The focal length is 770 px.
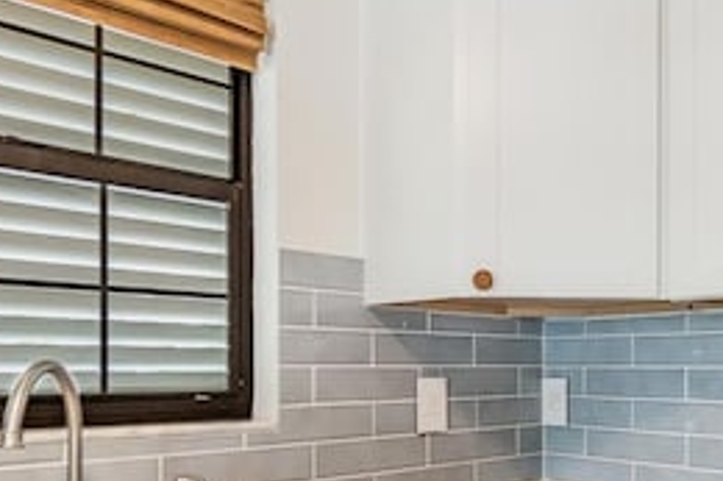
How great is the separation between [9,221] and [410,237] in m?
0.73

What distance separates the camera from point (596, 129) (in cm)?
158

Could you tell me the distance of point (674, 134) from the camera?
60.2 inches

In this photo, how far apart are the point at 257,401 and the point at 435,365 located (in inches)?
17.8

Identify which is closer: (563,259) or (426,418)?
(563,259)

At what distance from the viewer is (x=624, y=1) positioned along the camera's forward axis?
160cm

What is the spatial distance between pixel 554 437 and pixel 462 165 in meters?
0.89

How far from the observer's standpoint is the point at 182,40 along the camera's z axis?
1709mm

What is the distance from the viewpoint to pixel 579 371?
2.03m

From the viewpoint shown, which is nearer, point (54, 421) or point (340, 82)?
point (54, 421)

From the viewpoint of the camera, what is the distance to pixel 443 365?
6.37 ft

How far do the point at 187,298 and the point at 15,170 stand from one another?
0.37 m

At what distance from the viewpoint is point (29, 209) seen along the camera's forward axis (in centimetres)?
159

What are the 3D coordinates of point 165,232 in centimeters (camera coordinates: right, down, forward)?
(-38, 0, 174)

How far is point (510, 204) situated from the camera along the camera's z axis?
1.60 meters

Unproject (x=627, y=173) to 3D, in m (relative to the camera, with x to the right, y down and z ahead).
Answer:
(0.55, -0.14, 1.55)

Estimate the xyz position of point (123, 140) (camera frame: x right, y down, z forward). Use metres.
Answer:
(-0.44, -0.18, 1.72)

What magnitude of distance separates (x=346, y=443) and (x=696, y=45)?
112 centimetres

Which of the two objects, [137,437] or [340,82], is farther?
[340,82]

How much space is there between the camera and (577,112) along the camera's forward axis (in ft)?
5.24

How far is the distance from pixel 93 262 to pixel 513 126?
0.86 m
